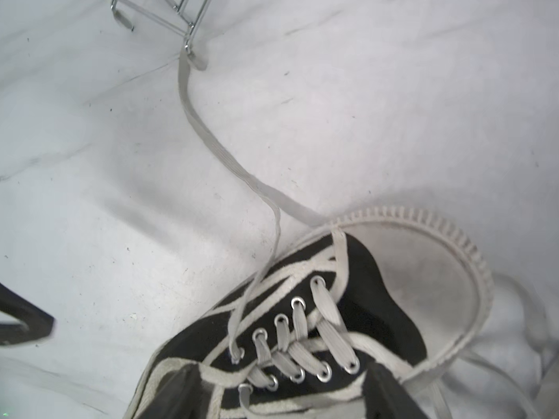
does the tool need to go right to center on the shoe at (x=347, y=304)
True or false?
True.
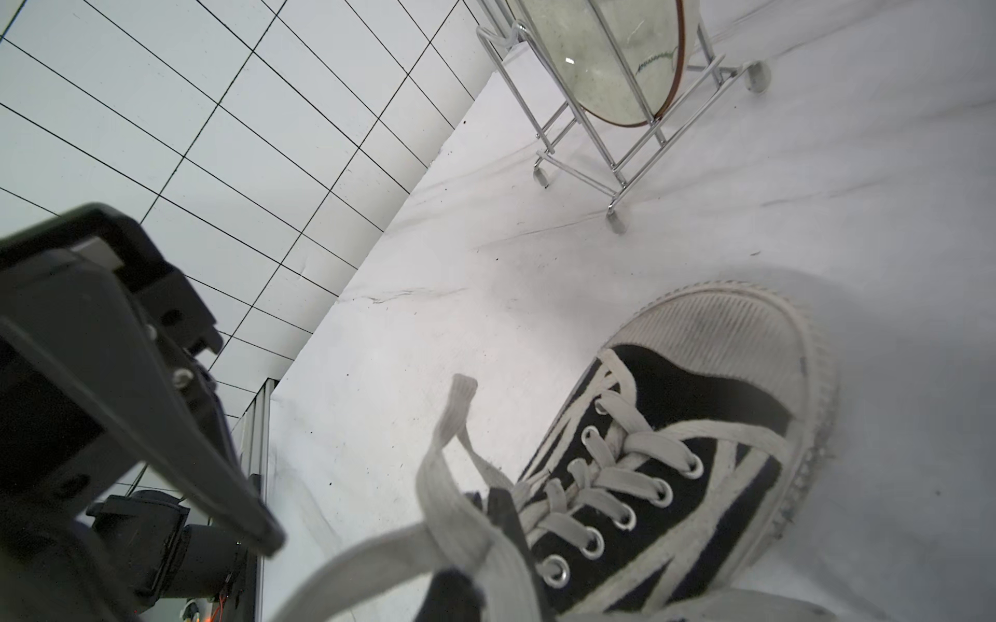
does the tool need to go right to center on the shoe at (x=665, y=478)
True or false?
True.
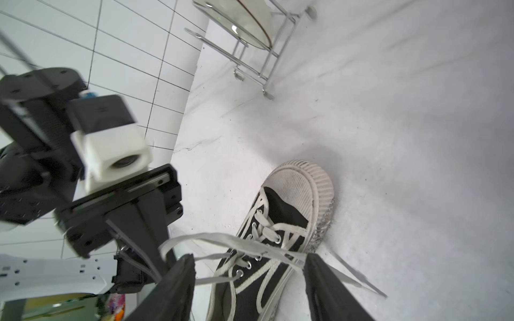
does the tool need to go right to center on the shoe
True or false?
True.
